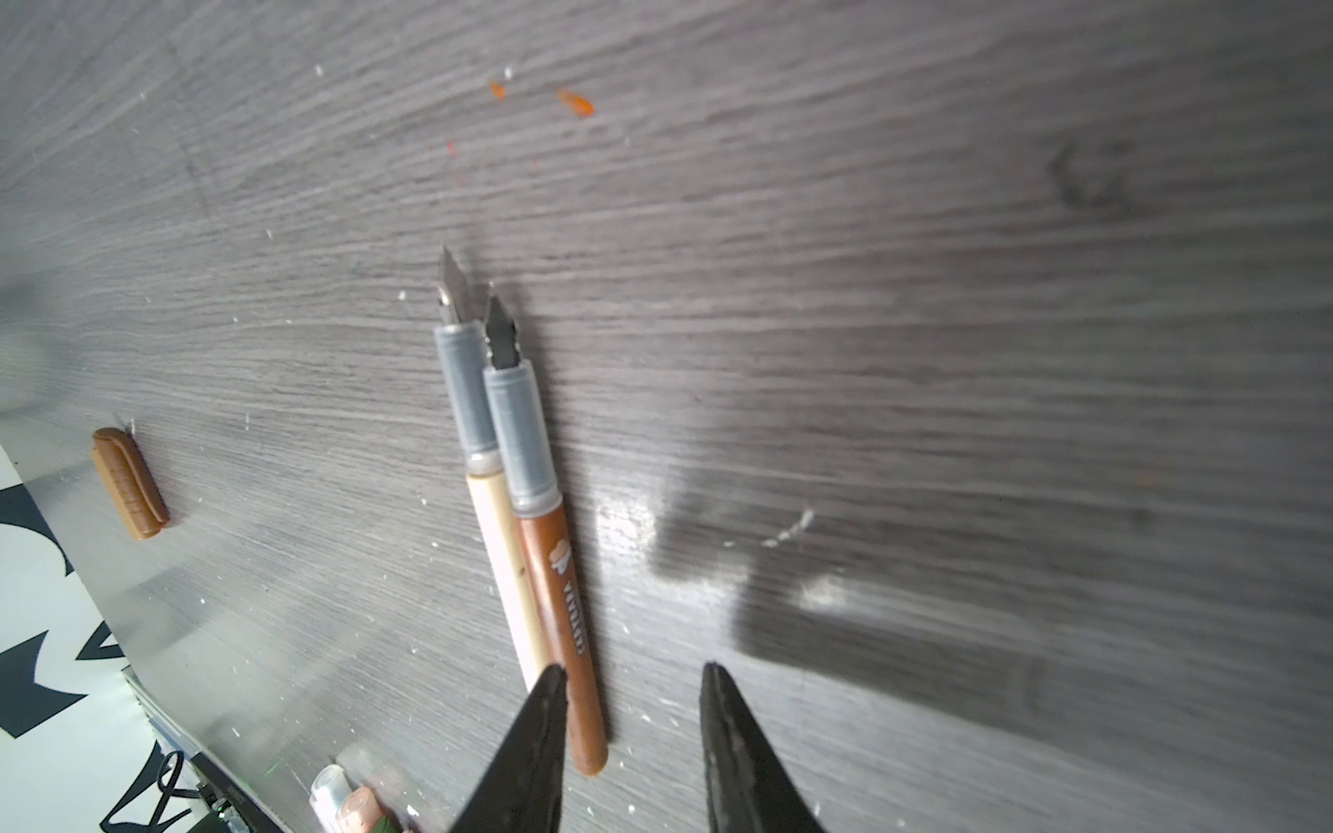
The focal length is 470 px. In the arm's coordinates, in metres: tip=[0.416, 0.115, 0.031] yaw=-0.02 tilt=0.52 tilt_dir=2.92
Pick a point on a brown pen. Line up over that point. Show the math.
Brown pen: pixel (511, 380)
Where the gripper would land: (682, 631)
Gap right in the image ≈ -0.036 m
Gap up in the image ≈ 0.054 m
Image right, in the arm's axes = (cos(yaw), sin(yaw)) = (cos(-0.02), sin(-0.02)) = (1.000, -0.020)
Image up, in the arm's axes = (-sin(yaw), cos(yaw)) = (0.020, 1.000)
Move = gap right × image right + gap up × image up = -0.036 × (1.000, -0.020) + 0.054 × (0.020, 1.000) = (-0.035, 0.055) m
Goal = tip + move = (0.416, 0.115) + (-0.035, 0.055) = (0.381, 0.170) m
Length of the move = √((-0.035)² + 0.055²) = 0.065 m
Lined up before moving (within 0.02 m)? 0.065 ≥ 0.02, so no
